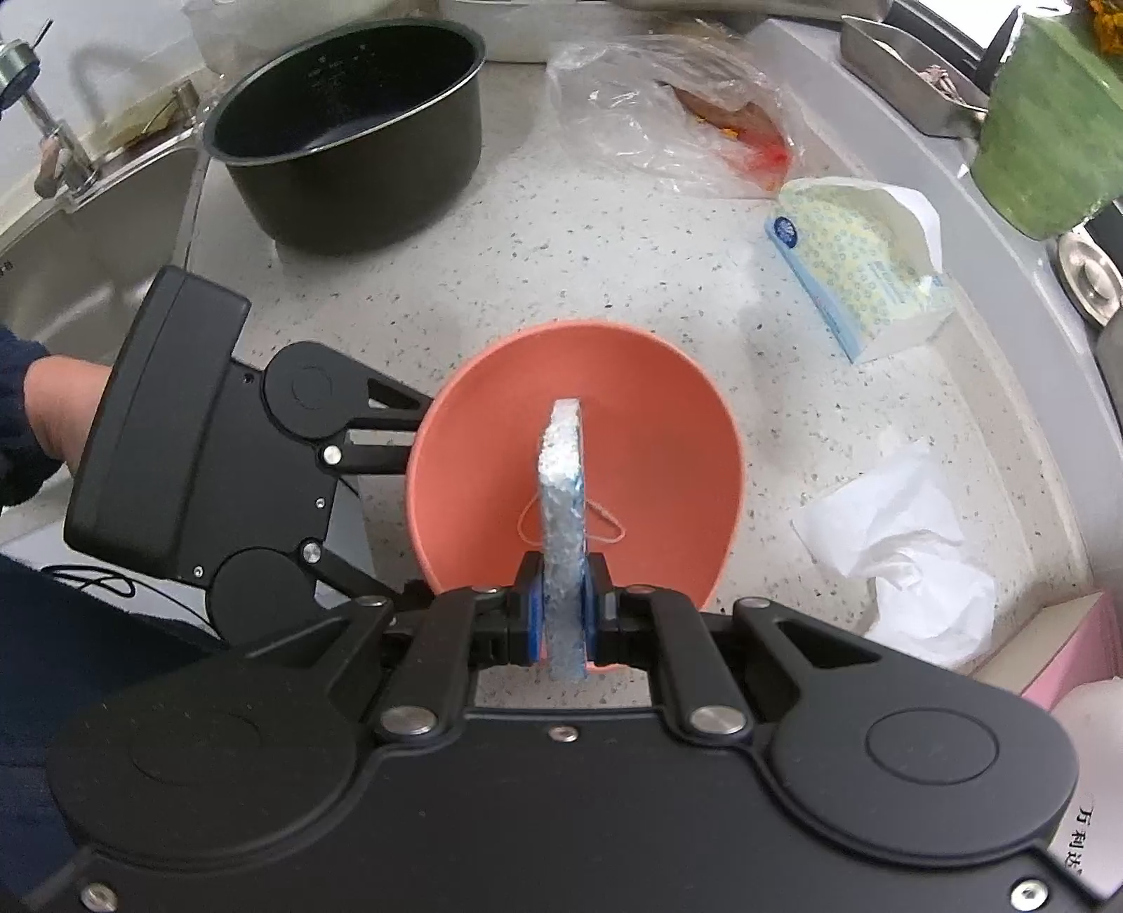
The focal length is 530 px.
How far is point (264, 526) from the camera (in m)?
0.164
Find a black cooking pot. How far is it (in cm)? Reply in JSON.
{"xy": [350, 141], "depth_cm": 23.6}
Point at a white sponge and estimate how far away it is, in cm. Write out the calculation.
Position in the image: (561, 491)
Edges: (542, 541), (586, 540)
Size in pixels = √((586 − 542)² + (541 − 540)²) = 44 px
Physical size ≈ 1.0 cm
Distance from the camera = focal length × physical size ÷ size in pixels = 530 × 1.0 ÷ 44 = 12.0 cm
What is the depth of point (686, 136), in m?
0.380
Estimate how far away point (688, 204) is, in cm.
36.9
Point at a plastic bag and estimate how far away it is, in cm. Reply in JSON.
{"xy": [667, 105], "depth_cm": 36.6}
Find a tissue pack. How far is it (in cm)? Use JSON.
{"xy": [855, 267], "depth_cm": 28.3}
